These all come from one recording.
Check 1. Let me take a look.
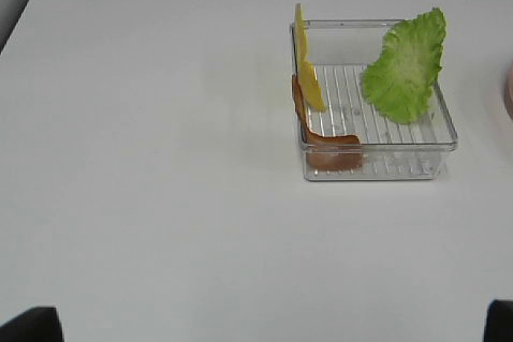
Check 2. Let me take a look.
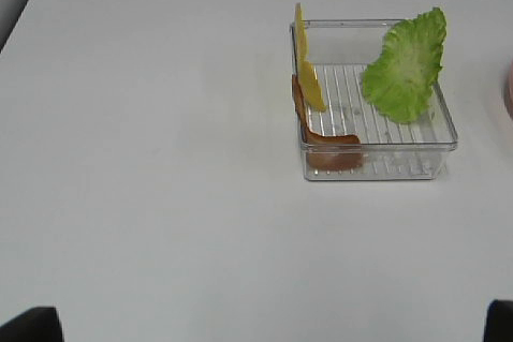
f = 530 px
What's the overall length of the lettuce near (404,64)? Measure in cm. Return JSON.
{"result_cm": 10.0}
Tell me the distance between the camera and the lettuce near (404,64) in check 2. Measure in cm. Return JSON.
{"result_cm": 51.1}
